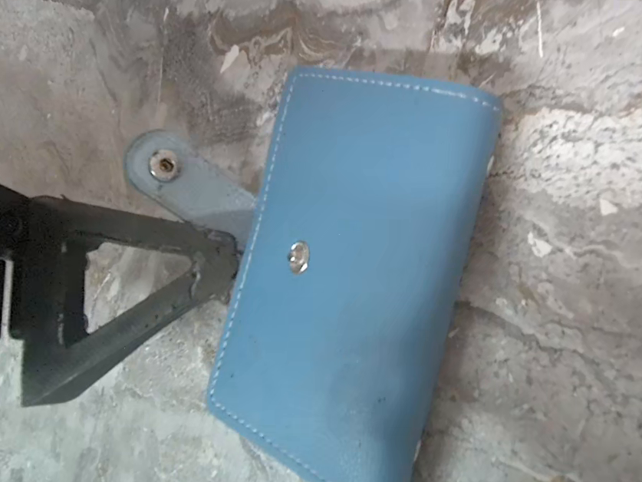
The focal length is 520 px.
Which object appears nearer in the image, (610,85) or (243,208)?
(610,85)

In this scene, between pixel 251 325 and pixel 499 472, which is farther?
pixel 251 325

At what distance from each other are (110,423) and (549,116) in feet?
0.70

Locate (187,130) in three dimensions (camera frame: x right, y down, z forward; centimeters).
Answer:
(-5.5, -4.6, 24.2)

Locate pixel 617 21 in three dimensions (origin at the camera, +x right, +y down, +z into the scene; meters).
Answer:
(0.077, -0.054, 0.121)

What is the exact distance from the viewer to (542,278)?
12.6 centimetres

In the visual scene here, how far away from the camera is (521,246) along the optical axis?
131 millimetres

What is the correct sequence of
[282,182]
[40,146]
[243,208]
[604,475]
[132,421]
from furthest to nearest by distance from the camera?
1. [40,146]
2. [132,421]
3. [243,208]
4. [282,182]
5. [604,475]

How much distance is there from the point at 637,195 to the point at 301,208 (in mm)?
91

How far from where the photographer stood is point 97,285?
0.885ft

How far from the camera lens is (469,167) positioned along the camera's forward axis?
0.403 feet

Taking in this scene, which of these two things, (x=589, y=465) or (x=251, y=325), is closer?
(x=589, y=465)

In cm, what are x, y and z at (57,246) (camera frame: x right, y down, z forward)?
(-8.6, 0.1, 19.7)

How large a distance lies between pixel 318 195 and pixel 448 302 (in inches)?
1.86

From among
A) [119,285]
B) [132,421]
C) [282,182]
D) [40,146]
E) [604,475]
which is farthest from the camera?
[40,146]

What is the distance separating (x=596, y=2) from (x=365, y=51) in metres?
0.08

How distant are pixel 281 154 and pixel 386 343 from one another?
0.212ft

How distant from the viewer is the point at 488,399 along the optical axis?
0.13 m

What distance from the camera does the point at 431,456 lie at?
140mm

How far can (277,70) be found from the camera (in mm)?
209

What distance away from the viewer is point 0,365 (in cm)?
32.2

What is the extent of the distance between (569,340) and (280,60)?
0.15m

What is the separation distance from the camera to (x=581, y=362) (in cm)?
11.6
